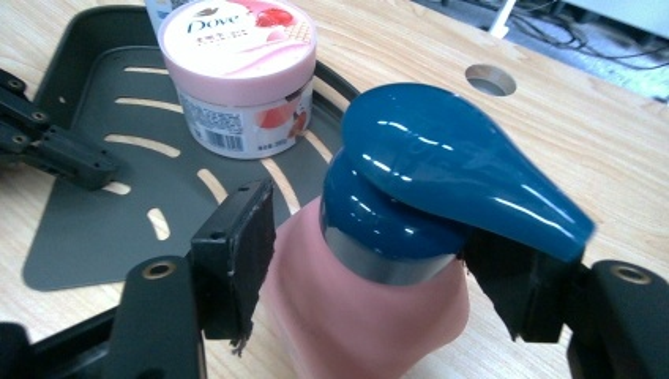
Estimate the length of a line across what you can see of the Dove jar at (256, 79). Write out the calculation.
Real size ≈ 8.3 cm
Edge pixels: (172, 79), (311, 79)
Apparent size = 311 − 172 = 139 px
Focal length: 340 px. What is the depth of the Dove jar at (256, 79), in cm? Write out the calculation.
Distance = focal length × real size ÷ apparent size = 340 × 8.3 ÷ 139 = 20.3 cm
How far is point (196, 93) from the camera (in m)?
0.20
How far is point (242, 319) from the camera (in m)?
0.07
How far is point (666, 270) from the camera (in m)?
0.22
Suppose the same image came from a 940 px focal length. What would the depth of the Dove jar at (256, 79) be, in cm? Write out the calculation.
Distance = focal length × real size ÷ apparent size = 940 × 8.3 ÷ 139 = 56.1 cm
